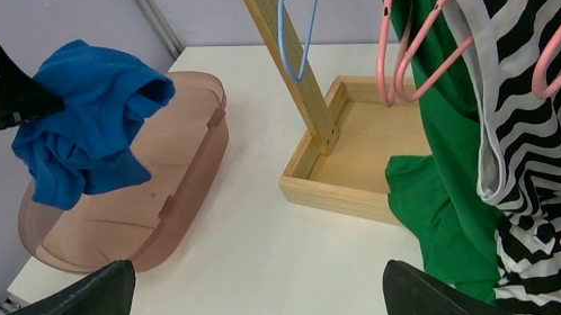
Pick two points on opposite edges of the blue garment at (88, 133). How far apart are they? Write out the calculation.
True size ≈ 21.0 cm
Edges: (67, 208), (112, 50)
Apparent size = √((112 - 67)² + (208 - 50)²) = 164 px
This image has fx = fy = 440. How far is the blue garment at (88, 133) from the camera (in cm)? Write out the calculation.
Depth = focal length × true size / apparent size = 440 × 21.0 / 164 = 56.3 cm
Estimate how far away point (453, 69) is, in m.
0.315
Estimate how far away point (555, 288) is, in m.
0.461
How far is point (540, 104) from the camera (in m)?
0.322
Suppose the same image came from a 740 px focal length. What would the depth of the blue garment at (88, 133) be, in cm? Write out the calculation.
Depth = focal length × true size / apparent size = 740 × 21.0 / 164 = 94.8 cm
